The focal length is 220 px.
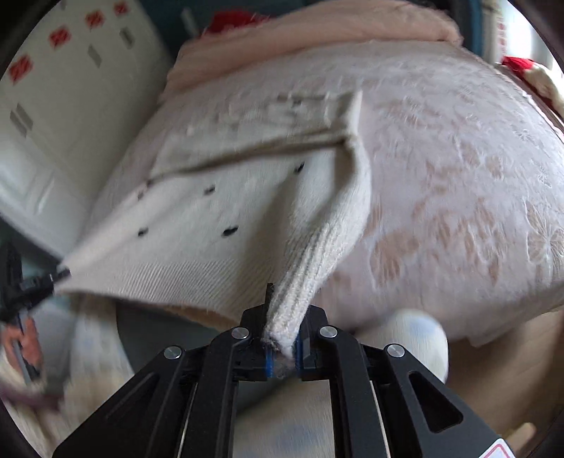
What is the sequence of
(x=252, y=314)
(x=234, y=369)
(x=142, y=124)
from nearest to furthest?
(x=234, y=369)
(x=252, y=314)
(x=142, y=124)

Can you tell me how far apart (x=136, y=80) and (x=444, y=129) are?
6.470 feet

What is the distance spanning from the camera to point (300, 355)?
71mm

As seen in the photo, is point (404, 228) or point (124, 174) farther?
point (124, 174)

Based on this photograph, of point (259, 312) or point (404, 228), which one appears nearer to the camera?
point (259, 312)

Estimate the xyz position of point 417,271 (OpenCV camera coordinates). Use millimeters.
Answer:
(155, 41, 211)

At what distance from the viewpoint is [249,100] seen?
0.54m

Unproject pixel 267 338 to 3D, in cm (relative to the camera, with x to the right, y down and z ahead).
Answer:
(-0.6, 3.9, 7.6)

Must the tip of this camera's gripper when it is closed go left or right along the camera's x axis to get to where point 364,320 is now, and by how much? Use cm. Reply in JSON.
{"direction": "right", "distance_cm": 8.7}

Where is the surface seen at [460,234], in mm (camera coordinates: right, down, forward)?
(227, -3, 208)

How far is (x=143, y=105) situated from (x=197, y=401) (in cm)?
195.3

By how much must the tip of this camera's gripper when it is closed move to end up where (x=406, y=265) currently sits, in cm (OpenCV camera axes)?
(14.1, -0.3, 9.0)

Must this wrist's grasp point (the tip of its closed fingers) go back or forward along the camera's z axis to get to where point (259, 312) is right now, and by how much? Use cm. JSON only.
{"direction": "back", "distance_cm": 3.5}

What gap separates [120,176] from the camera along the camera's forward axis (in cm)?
60.3

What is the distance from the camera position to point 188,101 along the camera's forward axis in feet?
2.48

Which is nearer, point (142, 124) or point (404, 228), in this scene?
point (404, 228)

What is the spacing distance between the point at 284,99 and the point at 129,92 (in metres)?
1.52

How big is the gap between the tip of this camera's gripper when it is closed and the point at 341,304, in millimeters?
121

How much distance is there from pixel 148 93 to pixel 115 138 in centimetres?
54.2

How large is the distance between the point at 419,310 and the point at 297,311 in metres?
0.19

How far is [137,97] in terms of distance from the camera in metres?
1.15

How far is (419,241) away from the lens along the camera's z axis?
0.22 metres

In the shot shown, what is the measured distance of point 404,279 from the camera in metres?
0.21

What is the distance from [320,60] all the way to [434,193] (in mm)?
663

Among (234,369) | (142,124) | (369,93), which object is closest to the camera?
(234,369)

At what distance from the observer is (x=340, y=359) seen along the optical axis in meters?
0.06

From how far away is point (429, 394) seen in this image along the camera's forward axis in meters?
0.04
